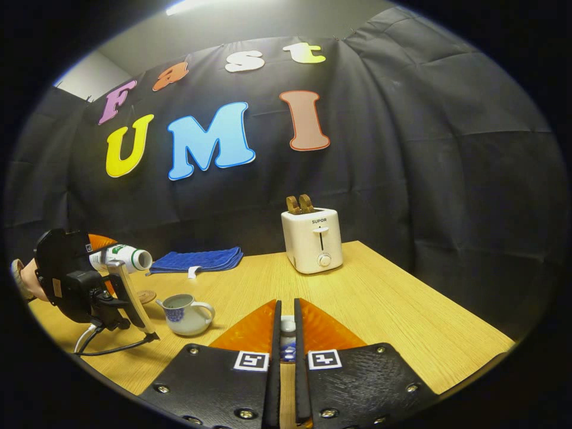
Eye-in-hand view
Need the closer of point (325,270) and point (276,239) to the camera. point (325,270)
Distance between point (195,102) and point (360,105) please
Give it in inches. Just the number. 28.3
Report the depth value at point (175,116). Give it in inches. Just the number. 25.5
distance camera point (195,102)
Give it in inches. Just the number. 25.6
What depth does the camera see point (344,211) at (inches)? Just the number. 27.8
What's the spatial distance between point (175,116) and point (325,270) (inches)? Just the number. 36.2
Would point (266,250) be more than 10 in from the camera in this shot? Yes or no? yes
